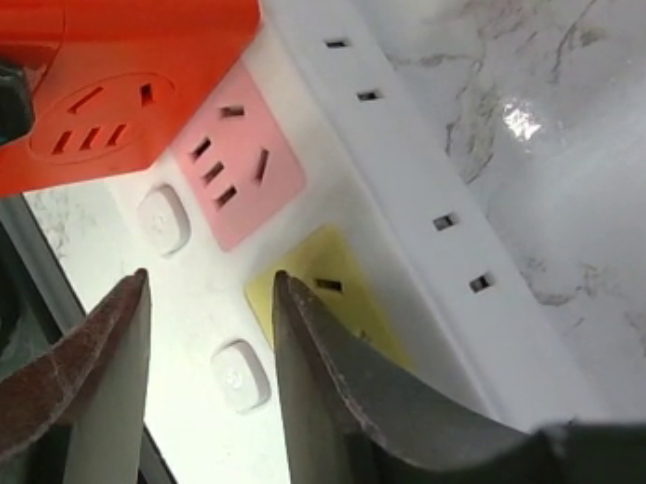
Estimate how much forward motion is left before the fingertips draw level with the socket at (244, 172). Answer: 0.023 metres
